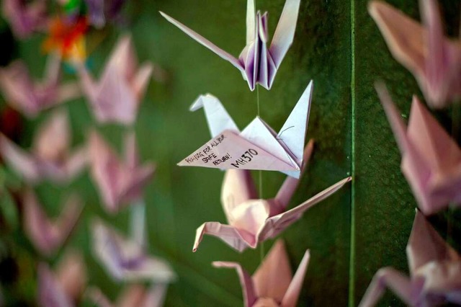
Q1. Looking at this picture, how long is the lavender paper crane at pixel (257, 210)?
A. 148 mm B. 97 mm C. 226 mm
A1. B. 97 mm

Q2. the thin thread at pixel (259, 183) or the lavender paper crane at pixel (257, 210) nearer to camera
A. the lavender paper crane B. the thin thread
A2. A. the lavender paper crane

Q3. how far is it the thin thread at pixel (259, 183) to the lavender paper crane at pixel (257, 210)
A. 42 mm B. 75 mm C. 23 mm
A3. B. 75 mm

